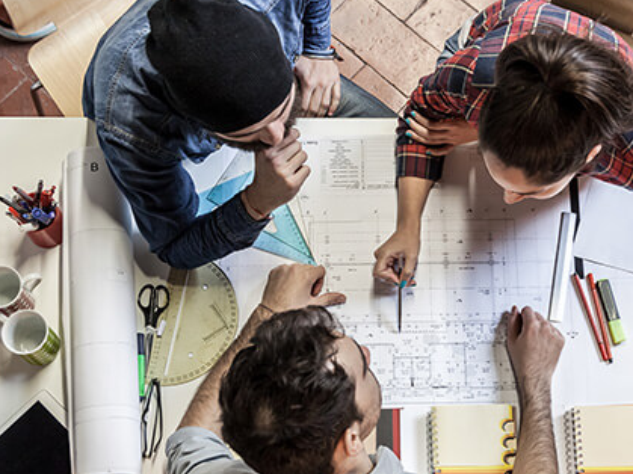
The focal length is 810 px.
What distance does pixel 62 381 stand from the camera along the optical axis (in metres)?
1.81

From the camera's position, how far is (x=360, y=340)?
180 cm

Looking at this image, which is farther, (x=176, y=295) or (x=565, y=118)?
(x=176, y=295)

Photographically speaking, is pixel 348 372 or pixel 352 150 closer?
pixel 348 372

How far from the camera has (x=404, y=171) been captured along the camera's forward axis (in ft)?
6.12

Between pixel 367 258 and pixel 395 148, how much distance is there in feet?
0.93

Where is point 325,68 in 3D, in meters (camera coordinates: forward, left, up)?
(2.17, -0.03, 0.45)

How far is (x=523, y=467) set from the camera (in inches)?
62.6

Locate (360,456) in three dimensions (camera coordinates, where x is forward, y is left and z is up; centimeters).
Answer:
(134, -7, -37)

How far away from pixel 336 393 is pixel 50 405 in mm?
795

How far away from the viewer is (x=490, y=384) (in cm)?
175

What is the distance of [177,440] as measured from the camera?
161cm

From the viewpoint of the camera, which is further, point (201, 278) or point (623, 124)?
point (201, 278)

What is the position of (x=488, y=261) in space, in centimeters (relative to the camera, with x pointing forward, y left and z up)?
(184, -40, -6)

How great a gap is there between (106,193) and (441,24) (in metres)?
1.66

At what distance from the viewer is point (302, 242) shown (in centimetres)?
188

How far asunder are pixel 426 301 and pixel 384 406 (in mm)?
259

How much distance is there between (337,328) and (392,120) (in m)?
0.72

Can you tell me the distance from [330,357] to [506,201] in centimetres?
73

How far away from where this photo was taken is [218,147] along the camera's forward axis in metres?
1.95

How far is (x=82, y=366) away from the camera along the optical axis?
169cm
